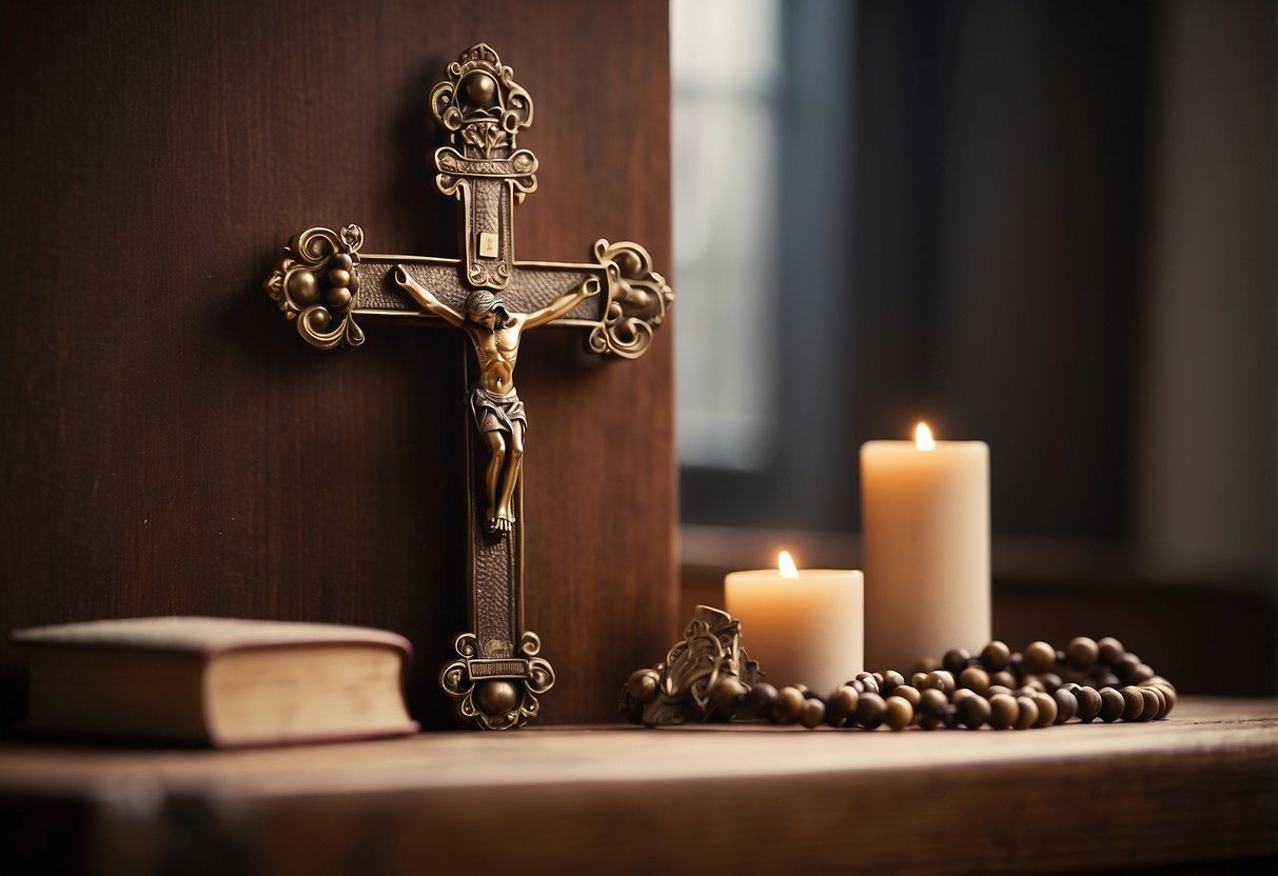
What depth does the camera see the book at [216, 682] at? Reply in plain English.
About 86.5 centimetres.
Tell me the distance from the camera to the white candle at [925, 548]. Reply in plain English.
Estimated at 107.9 centimetres.
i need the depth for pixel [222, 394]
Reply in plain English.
It's about 100.7 centimetres away.
